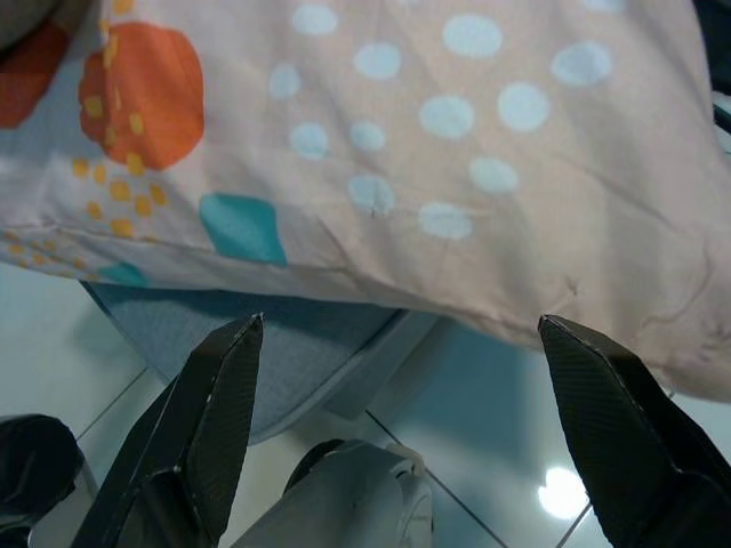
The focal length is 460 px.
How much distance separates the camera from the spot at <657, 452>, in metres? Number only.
0.071
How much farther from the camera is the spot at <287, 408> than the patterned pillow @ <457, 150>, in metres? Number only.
0.144
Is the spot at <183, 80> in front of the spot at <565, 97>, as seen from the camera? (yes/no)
No.
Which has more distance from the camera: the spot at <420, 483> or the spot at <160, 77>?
spot at <420, 483>
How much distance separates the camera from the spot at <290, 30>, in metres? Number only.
0.168
